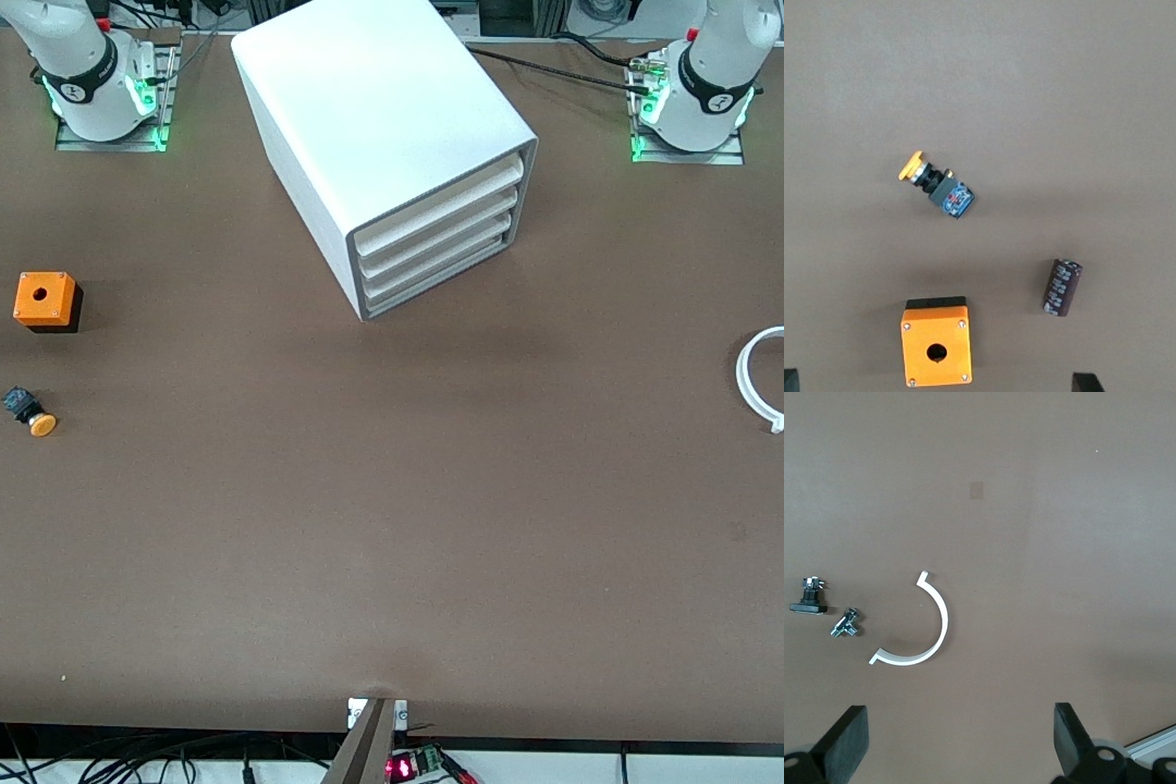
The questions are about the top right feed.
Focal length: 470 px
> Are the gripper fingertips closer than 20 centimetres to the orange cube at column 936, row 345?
no
